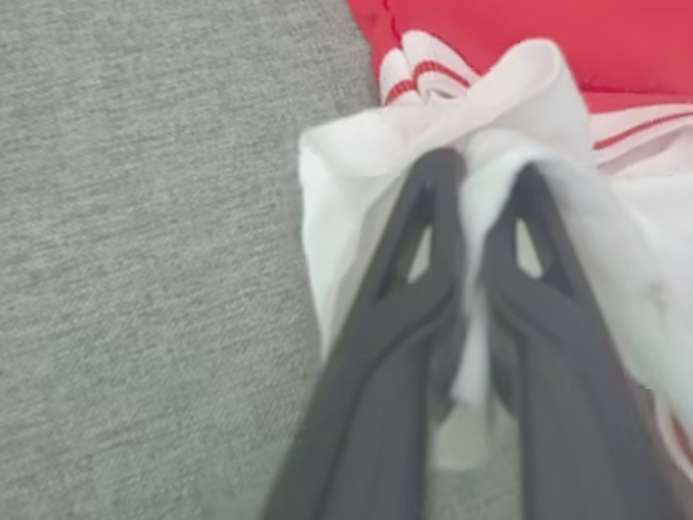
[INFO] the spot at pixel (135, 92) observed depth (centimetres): 18
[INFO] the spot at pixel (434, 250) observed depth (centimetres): 8
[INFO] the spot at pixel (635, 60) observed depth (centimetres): 19
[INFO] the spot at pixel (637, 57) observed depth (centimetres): 19
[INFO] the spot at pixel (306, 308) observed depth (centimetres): 17
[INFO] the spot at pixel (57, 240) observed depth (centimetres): 17
